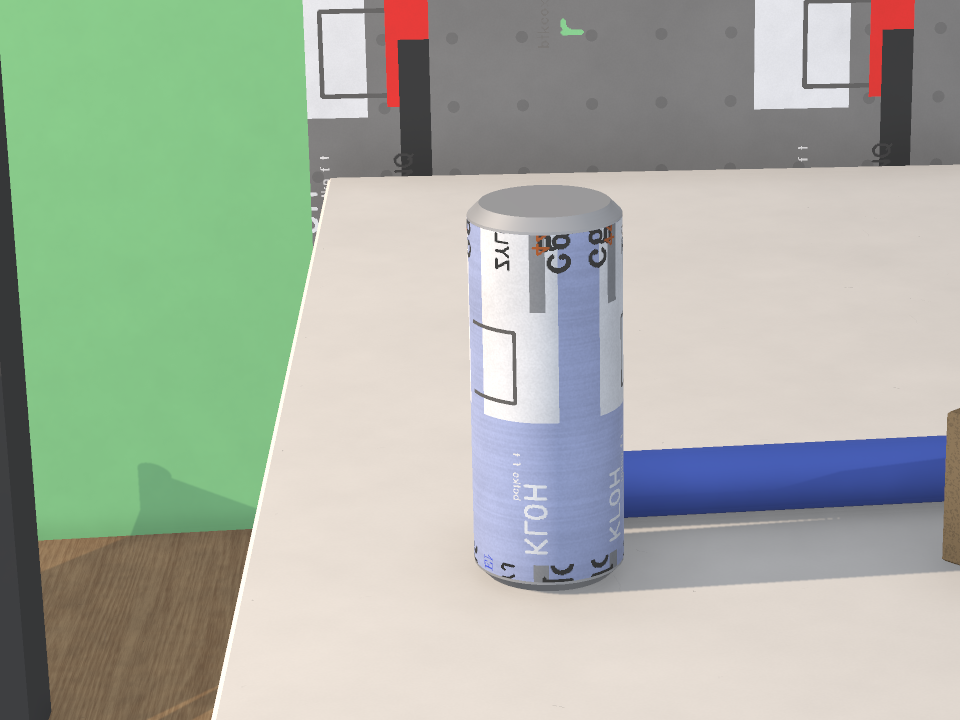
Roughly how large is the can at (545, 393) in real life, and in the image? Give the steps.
Actual size: about 14.0 cm
Endpoints: (544, 185), (546, 590)
Apparent size = sqrt((546 - 544)^2 + (590 - 185)^2) = 405 px
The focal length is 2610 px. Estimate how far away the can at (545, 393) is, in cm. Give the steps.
Depth = focal length * actual size / apparent size = 2610 * 14.0 / 405 = 90.2 cm
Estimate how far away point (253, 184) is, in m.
3.387
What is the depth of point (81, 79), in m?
3.324
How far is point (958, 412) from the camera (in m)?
0.908
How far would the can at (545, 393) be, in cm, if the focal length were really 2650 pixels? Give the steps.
Depth = focal length * actual size / apparent size = 2650 * 14.0 / 405 = 91.6 cm
